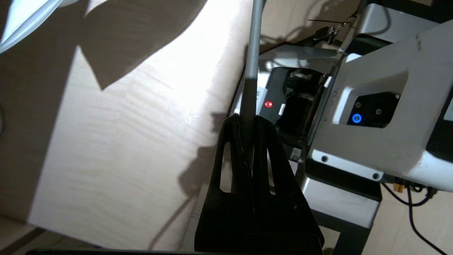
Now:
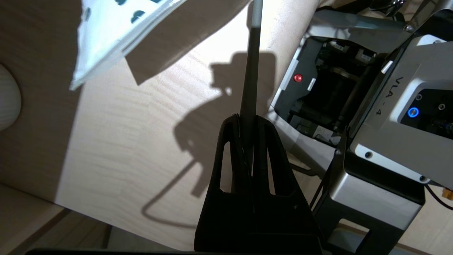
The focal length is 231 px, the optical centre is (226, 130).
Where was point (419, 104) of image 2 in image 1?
[360, 111]
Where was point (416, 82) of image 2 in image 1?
[348, 90]
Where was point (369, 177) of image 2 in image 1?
[328, 179]
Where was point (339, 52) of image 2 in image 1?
[305, 80]
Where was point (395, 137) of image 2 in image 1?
[336, 136]
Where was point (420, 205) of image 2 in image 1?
[378, 202]
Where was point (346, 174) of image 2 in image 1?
[307, 178]
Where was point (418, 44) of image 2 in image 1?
[346, 60]
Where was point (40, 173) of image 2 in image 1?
[15, 192]
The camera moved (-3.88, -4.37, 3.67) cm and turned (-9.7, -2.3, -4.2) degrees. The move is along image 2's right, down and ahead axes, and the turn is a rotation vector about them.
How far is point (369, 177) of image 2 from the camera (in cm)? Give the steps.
In image 1: (328, 179)
Lens distortion: small
With the camera's turn undone = (328, 179) rotated by (9.7, 2.3, 4.2) degrees = (334, 147)
Disparity in x = 334 − 369 = -35 px
Pixels from centre = 334 − 226 = 108 px
Depth = (focal length × move right − pixels from centre × move ahead) / disparity = (231 × (-3.88) − 108 × 3.67) / (-35) = (-896.28 − 396.36) / (-35) = -1292.64 / (-35) = 36.9 cm
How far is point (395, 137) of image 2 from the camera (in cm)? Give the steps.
In image 1: (336, 136)
Lens distortion: small
With the camera's turn undone = (336, 136) rotated by (9.7, 2.3, 4.2) degrees = (349, 105)
Disparity in x = 349 − 395 = -46 px
Pixels from centre = 349 − 226 = 123 px
Depth = (focal length × move right − pixels from centre × move ahead) / disparity = (231 × (-3.88) − 123 × 3.67) / (-46) = (-896.28 − 451.41) / (-46) = -1347.69 / (-46) = 29.3 cm
